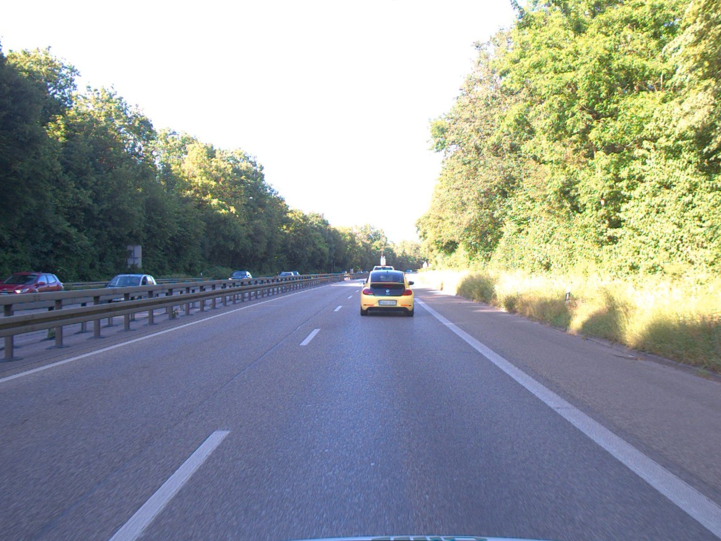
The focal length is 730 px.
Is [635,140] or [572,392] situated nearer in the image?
[572,392]

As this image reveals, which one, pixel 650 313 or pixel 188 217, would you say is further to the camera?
pixel 188 217

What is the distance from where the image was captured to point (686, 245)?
20300mm

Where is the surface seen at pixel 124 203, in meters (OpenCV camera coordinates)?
(-19.31, -5.21, 60.42)

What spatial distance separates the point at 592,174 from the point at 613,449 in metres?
22.5

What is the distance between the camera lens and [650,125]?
19942 mm

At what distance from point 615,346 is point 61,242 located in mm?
45726

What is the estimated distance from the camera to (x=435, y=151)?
6544cm

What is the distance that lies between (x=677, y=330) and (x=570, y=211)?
63.7 ft

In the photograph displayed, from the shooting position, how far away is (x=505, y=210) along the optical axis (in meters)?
51.3

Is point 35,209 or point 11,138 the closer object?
point 11,138

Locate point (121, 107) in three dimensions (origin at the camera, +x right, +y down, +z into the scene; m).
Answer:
(-20.67, -13.47, 63.93)

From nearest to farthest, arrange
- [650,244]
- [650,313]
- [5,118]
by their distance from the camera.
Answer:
[650,313]
[650,244]
[5,118]

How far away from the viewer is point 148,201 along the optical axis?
242ft

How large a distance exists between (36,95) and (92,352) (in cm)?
3019

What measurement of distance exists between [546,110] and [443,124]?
31930 millimetres

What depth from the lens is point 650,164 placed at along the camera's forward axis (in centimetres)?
2221

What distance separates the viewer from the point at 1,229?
45.3 metres

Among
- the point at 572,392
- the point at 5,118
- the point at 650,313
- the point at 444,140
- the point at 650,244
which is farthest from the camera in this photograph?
the point at 444,140

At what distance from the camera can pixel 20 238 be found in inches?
1863

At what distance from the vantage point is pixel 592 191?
88.1 ft

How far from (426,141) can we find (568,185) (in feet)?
114

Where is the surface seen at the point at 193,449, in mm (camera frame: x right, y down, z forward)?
(-1427, 1467, 6321)
